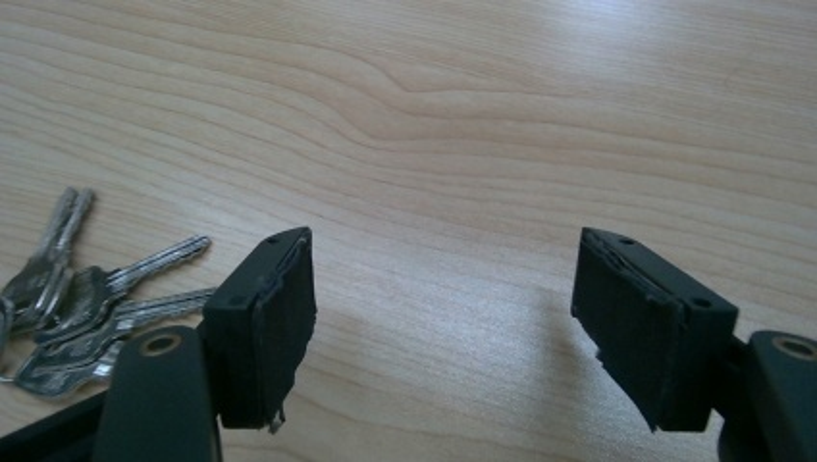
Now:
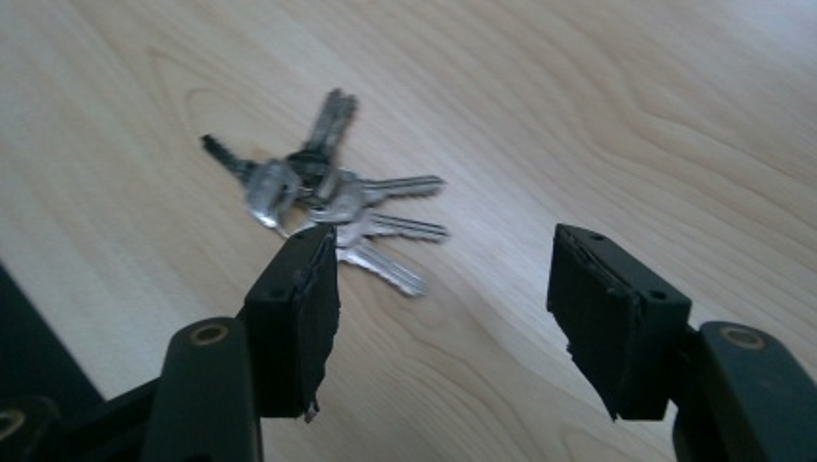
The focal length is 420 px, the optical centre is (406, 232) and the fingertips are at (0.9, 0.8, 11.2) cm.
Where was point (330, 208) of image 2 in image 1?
[66, 320]
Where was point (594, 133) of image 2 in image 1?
[365, 129]
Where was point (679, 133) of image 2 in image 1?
[451, 98]
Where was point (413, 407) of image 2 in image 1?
out of view
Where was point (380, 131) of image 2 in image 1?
[127, 214]
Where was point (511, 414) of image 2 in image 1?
out of view
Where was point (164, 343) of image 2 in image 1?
out of view
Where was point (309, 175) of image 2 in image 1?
[29, 292]
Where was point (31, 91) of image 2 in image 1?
out of view
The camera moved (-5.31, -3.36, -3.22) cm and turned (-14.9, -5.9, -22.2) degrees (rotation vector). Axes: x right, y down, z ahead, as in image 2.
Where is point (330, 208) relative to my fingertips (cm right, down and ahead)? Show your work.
Same point in image 1: (66, 320)
Lens distortion: small
Corrected for the turn = (66, 320) rotated by (14.9, 5.9, 22.2) degrees = (139, 91)
Disparity in x = 139 - 330 = -191 px
Pixels from centre = 139 - 406 = -267 px
Depth = (focal length * move right - pixels from centre * move ahead) / disparity = (420 * (-5.31) - (-267) * (-3.22)) / (-191) = (-2230.2 - 859.74) / (-191) = -3089.94 / (-191) = 16.2 cm
Right of the camera = (x - centre x) * depth / focal length = (330 - 406) * 16.2 / 420 = -2.9 cm
Down from the camera = (y - centre y) * depth / focal length = (208 - 232) * 16.2 / 420 = -0.9 cm
From the fingertips = (right, down, depth) - fingertips = (-2.9, -0.9, 16.2) - (0.9, 0.8, 11.2) = (-3.8, -1.7, 5.0) cm
Between the fingers? no
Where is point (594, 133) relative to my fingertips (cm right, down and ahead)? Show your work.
Same point in image 1: (365, 129)
Lens distortion: small
Corrected for the turn = (365, 129) rotated by (14.9, 5.9, 22.2) degrees = (474, 5)
Disparity in y = 5 - 133 = -128 px
Pixels from centre = 5 - 232 = -227 px
Depth = (focal length * move down - pixels from centre * move ahead) / disparity = (420 * (-3.36) - (-227) * (-3.22)) / (-128) = (-1411.2 - 730.94) / (-128) = -2142.14 / (-128) = 16.7 cm
Right of the camera = (x - centre x) * depth / focal length = (594 - 406) * 16.7 / 420 = 7.5 cm
Down from the camera = (y - centre y) * depth / focal length = (133 - 232) * 16.7 / 420 = -3.9 cm
From the fingertips = (right, down, depth) - fingertips = (7.5, -3.9, 16.7) - (0.9, 0.8, 11.2) = (6.6, -4.7, 5.5) cm
Between the fingers? no
